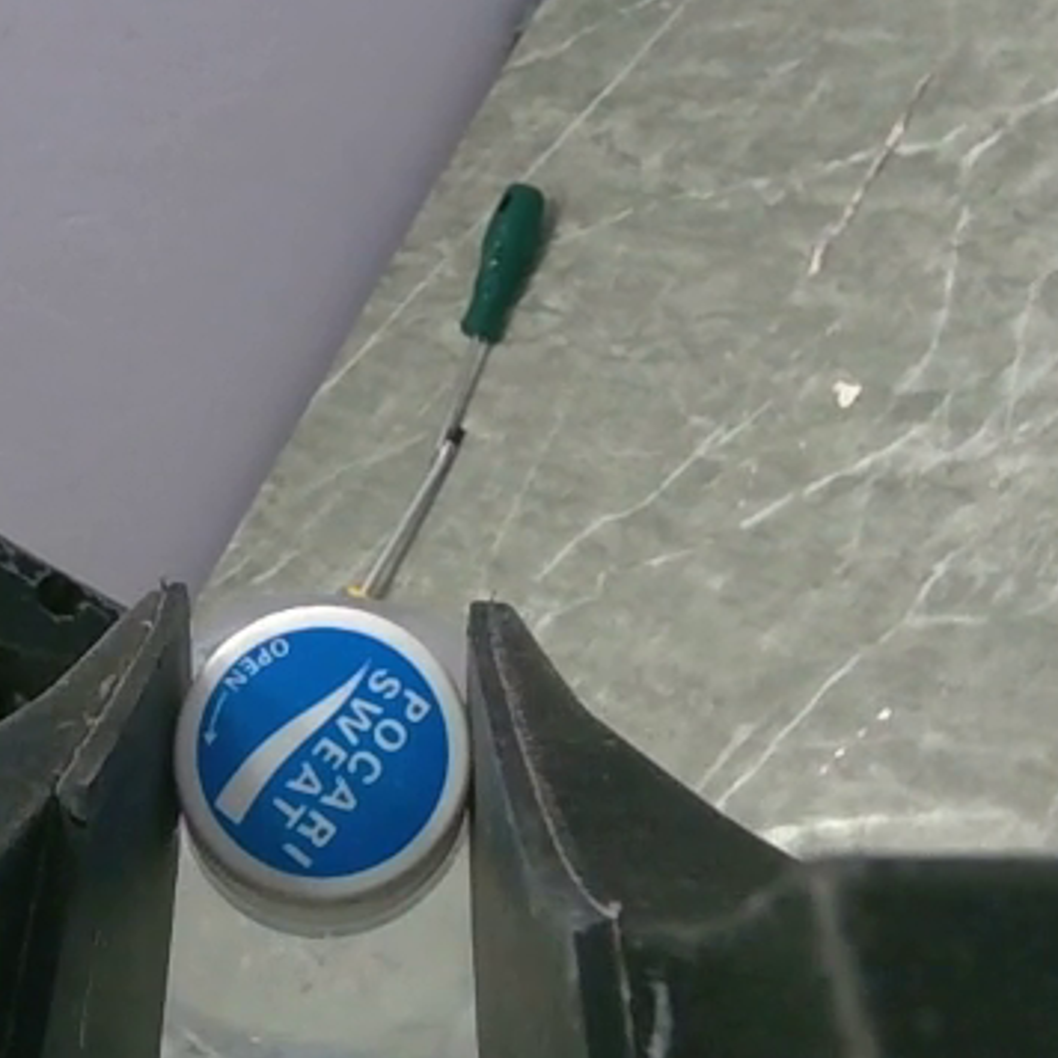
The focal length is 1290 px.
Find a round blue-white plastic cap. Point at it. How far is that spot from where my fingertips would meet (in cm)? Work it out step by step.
Where the fingertips would meet: at (333, 623), depth ≈ 14.9 cm
Round blue-white plastic cap: at (319, 732), depth ≈ 11.9 cm
Ahead = object depth − fingertip depth = 11.9 − 14.9 = -3.0 cm
Right of the fingertips ≈ 0.0 cm
Down from the fingertips ≈ 0.6 cm
Straight-line distance = √(ahead² + right² + down²) = √((-3.0)² + 0.0² + 0.6²) = 3.1 cm
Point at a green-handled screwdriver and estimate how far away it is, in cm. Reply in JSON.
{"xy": [512, 236], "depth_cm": 67.8}
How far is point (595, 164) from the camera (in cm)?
68.9
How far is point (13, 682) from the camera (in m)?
0.23
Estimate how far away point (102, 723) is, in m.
0.10
